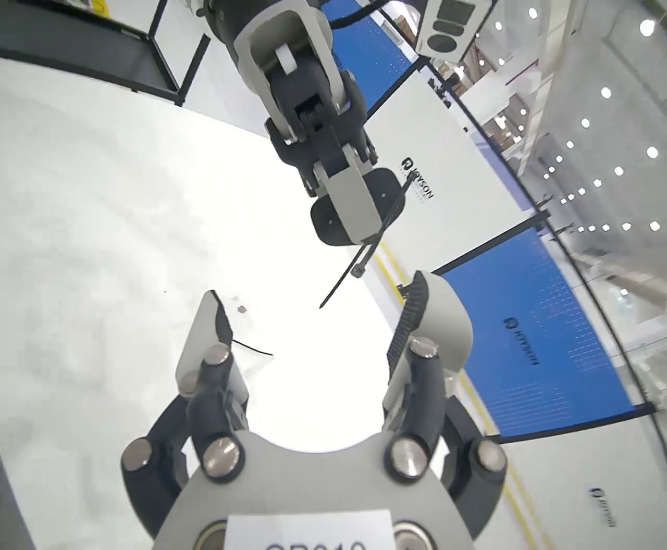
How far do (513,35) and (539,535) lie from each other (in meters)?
6.470

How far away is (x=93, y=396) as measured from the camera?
21.4cm

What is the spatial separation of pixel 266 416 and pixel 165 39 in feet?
7.609

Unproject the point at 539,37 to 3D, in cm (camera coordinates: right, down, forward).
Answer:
(312.5, -347.2, 317.0)

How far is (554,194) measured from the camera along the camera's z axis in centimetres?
494.7

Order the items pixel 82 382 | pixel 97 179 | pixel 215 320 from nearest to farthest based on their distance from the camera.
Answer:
pixel 215 320, pixel 82 382, pixel 97 179

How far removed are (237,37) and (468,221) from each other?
1894 millimetres

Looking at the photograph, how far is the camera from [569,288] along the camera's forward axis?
1.513m

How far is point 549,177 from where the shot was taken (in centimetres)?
489.1

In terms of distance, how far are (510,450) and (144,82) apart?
3.234 m

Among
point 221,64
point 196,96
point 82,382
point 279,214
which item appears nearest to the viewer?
point 82,382

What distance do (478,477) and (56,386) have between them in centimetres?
29.9

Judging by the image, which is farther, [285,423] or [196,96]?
[196,96]

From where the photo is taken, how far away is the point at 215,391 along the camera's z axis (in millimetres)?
72

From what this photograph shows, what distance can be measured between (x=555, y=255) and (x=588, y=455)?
5.260 ft

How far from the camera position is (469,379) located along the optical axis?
199.2 centimetres

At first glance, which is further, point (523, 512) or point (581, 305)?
point (523, 512)

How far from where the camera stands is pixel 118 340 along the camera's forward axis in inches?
9.68

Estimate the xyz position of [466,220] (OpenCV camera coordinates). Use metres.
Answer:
(0.969, -0.379, 1.696)

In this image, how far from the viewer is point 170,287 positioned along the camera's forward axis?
305 millimetres

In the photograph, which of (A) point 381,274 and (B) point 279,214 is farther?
(A) point 381,274

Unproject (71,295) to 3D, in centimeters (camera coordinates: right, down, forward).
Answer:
(-24.4, 1.8, 23.4)

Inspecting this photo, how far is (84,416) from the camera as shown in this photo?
0.203 meters
